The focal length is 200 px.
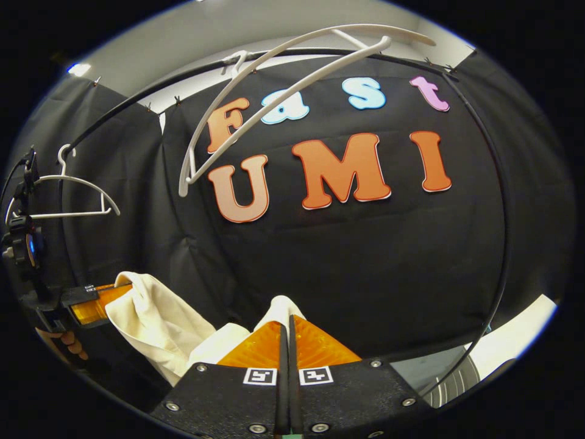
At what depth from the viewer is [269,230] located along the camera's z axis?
0.898 metres

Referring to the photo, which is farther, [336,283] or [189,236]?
[189,236]

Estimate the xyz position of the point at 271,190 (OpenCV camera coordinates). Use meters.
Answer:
(-0.095, -0.150, 0.881)

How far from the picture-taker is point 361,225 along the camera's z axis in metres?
0.789

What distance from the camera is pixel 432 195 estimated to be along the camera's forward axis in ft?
2.289

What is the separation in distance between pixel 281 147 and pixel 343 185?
0.348 m

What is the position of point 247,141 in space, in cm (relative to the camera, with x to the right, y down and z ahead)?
(-22.2, -45.1, 89.7)

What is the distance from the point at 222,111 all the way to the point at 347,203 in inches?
36.13

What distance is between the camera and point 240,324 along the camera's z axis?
0.997 m

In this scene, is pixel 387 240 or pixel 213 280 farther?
pixel 213 280

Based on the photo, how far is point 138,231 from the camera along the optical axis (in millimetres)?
767

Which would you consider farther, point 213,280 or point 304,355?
point 213,280

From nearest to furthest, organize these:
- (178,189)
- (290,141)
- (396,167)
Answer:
1. (396,167)
2. (290,141)
3. (178,189)

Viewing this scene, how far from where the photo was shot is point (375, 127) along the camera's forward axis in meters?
0.741

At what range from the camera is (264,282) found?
92.8cm

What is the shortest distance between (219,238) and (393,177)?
919mm

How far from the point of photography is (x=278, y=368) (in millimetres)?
68

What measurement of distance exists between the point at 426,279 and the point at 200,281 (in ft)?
3.870

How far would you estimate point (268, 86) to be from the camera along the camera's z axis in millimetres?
864

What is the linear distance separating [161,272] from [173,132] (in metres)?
0.972

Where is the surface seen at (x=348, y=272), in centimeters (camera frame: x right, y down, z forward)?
(25.3, 26.7, 81.3)

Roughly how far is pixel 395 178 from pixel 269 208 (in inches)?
23.02

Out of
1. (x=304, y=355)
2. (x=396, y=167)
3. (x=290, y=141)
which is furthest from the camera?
(x=290, y=141)
